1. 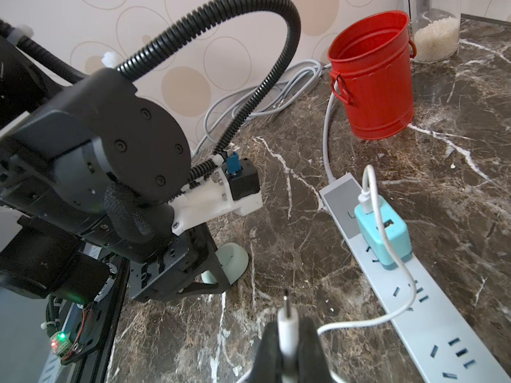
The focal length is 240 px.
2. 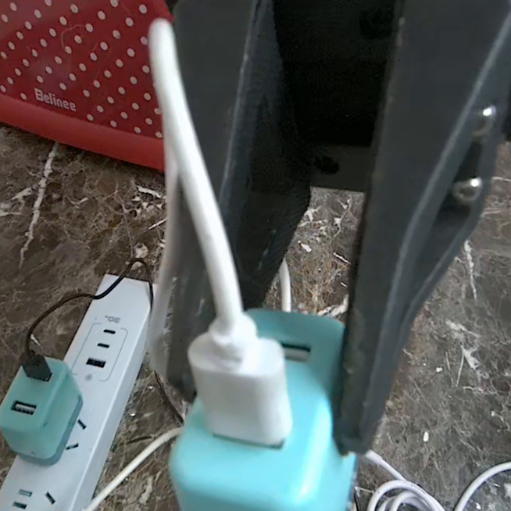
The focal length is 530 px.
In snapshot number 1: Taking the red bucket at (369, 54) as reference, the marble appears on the right side in the photo.
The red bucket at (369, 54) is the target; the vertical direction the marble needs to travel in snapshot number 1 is up.
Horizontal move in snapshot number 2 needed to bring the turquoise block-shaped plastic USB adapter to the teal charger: left.
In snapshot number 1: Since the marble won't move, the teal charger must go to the right in the image to meet it.
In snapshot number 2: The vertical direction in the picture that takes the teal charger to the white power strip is down.
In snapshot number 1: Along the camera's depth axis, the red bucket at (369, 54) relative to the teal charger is farther.
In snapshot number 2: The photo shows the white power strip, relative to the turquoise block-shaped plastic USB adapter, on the left.
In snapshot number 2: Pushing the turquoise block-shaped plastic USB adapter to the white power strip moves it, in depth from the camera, farther
